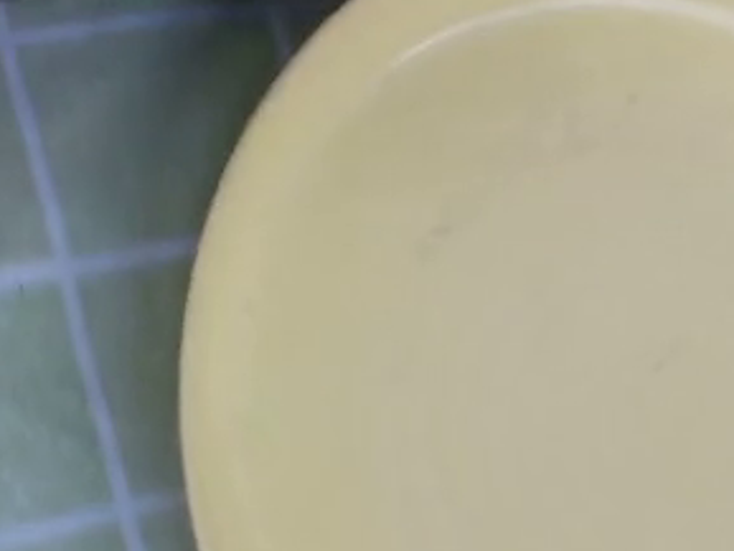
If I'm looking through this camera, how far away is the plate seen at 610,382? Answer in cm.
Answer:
Around 27.4cm
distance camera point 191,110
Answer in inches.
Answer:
Around 10.3in
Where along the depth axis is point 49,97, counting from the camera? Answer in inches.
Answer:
Around 10.0in
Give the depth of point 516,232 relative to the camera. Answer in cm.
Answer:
Around 27.6cm
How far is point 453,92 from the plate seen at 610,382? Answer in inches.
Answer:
Around 2.3in
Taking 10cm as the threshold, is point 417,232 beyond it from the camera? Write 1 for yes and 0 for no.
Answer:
1
